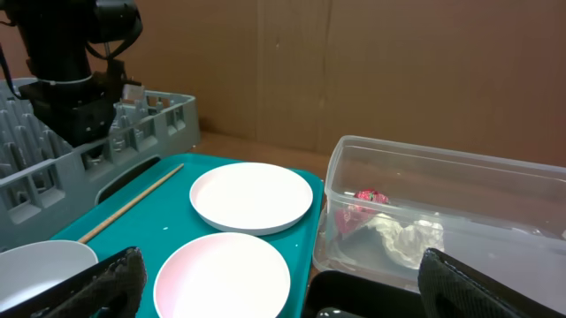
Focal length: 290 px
Q: Could you estimate how far the large white plate @ (250,197) is from the fingertips of the gripper?
A: About 0.361 m straight-line.
Q: how far sideways is the chopstick from the tool tip
A: Best guess: 0.236 m to the left.
Q: How far is the red wrapper from the end of the gripper fingers?
A: It measures 0.224 m.
Q: In the direction the gripper is pointing, how far off is the chopstick?
A: Looks like 0.231 m.
